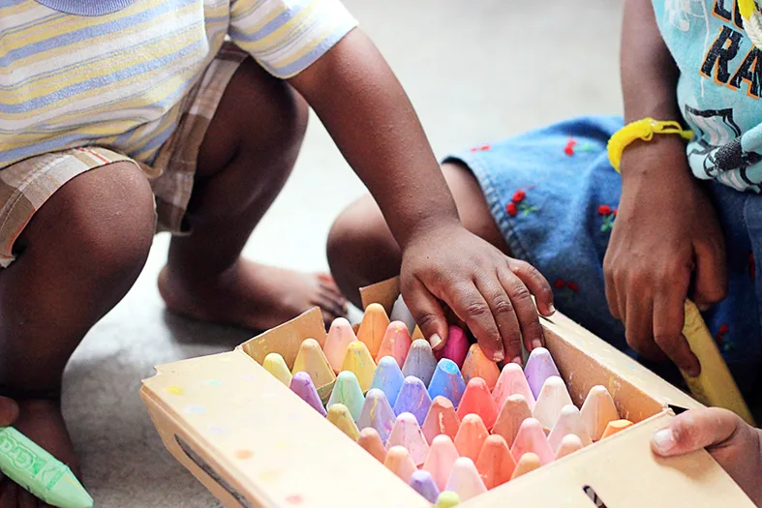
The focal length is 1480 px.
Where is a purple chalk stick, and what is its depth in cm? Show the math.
Position in the image: (539, 370)
Opposite edges: (534, 398), (543, 347)
Apparent size = sqrt((543 - 534)**2 + (398 - 347)**2) = 52 px
Actual size ~ 3.0 cm
Distance from the camera = focal length * actual size / apparent size = 1480 * 3.0 / 52 = 85.4 cm
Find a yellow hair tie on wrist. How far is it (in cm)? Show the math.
Position in the image: (641, 134)
Opposite edges: (606, 148), (679, 124)
Apparent size = sqrt((679 - 606)**2 + (148 - 124)**2) = 77 px
Actual size ~ 5.1 cm
Distance from the camera = focal length * actual size / apparent size = 1480 * 5.1 / 77 = 98.0 cm
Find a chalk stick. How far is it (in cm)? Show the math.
Position in the image: (441, 460)
Opposite edges: (440, 490), (443, 434)
Apparent size = sqrt((443 - 440)**2 + (490 - 434)**2) = 56 px
Actual size ~ 3.0 cm
Distance from the camera = focal length * actual size / apparent size = 1480 * 3.0 / 56 = 79.3 cm
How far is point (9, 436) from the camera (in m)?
0.917
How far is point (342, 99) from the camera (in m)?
0.996
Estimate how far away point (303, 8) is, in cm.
98.0
